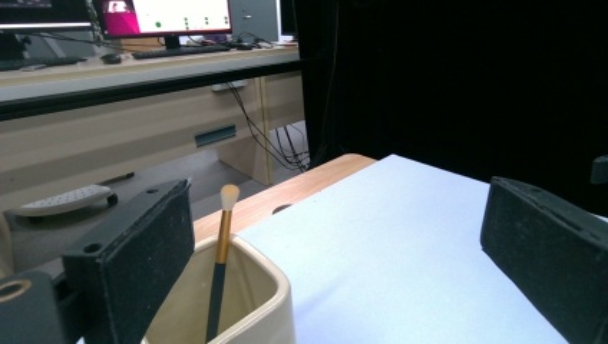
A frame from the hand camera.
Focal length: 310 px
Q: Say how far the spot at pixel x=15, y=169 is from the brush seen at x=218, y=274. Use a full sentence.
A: Between the spot at pixel x=15, y=169 and the brush seen at x=218, y=274, the distance is 123.1 cm.
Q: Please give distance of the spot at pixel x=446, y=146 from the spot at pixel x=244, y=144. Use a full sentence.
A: A string stretched from the spot at pixel x=446, y=146 to the spot at pixel x=244, y=144 would measure 108.4 cm.
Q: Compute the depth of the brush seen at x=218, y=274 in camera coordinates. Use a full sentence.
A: The photo places the brush seen at x=218, y=274 at a depth of 20.2 cm.
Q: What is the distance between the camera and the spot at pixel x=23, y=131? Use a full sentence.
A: The spot at pixel x=23, y=131 is at a depth of 100.8 cm.
